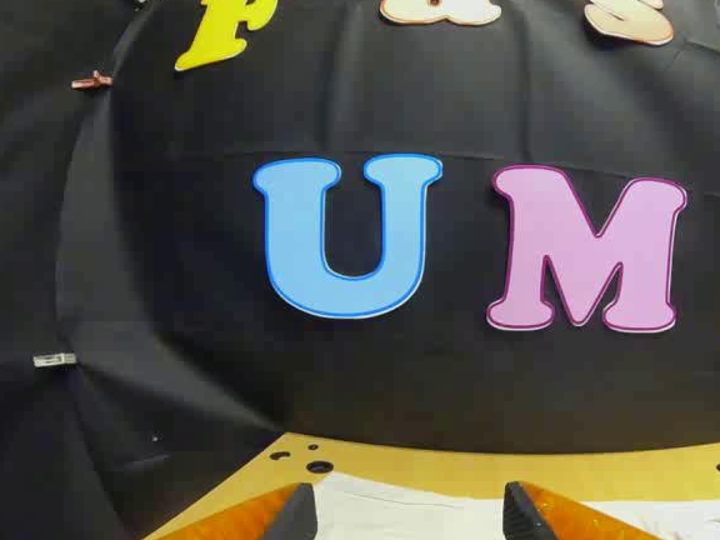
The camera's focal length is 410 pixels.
please estimate depth for the spot at pixel (255, 43)
Answer:
64.1 cm
Quick one: depth of the spot at pixel (575, 419)?
Answer:
58.1 cm
Need the farther of the spot at pixel (439, 114) and the spot at pixel (386, 373) from the camera.
Answer:
The spot at pixel (386, 373)
What depth does the camera see the spot at pixel (418, 179) at?
Answer:
57.3 cm
